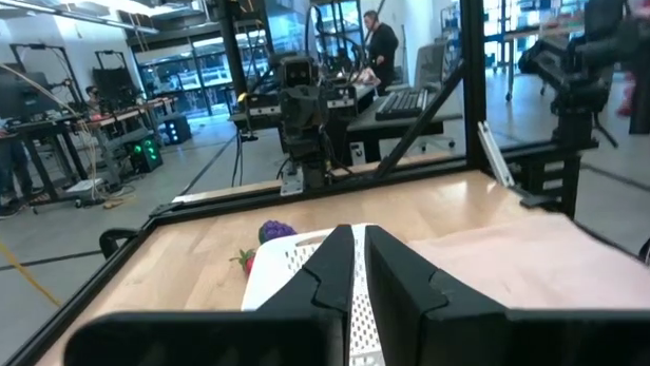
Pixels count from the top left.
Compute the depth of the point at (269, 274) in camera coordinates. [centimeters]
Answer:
41.1 cm.
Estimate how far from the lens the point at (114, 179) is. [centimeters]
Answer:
370.4 cm.
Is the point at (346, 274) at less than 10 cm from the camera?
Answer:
Yes.
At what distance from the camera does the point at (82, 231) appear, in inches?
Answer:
113.7 in.
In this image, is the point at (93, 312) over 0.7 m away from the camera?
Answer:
No.
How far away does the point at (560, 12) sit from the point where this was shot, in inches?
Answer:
139.9 in.
